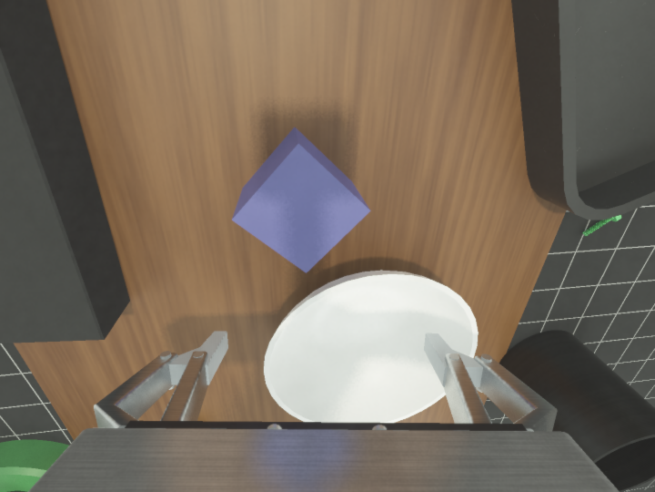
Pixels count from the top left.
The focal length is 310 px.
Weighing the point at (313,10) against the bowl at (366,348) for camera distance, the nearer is the point at (313,10).
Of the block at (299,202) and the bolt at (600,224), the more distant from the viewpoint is the bolt.
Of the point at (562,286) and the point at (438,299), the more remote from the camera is the point at (562,286).
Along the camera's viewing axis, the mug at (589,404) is 18.9 cm out.
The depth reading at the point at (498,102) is 15.0 cm.
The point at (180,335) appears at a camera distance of 19.4 cm.
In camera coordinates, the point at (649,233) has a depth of 20.4 cm.
